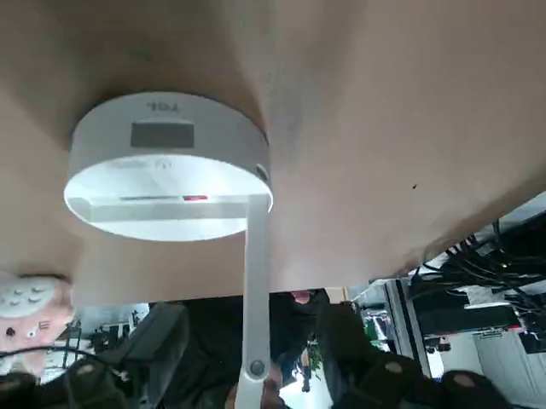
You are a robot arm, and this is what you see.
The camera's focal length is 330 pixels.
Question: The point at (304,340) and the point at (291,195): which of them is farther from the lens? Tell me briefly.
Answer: Probably the point at (304,340).

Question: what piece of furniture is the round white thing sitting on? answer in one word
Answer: table

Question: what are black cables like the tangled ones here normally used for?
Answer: they're used to carry power or data between devices.

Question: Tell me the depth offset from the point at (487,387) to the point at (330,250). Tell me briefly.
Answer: 35.3cm, approximately.

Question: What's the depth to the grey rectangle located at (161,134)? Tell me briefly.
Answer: About 15.1cm.

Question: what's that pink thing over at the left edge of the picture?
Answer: it looks like a pink stuffed toy with a face.

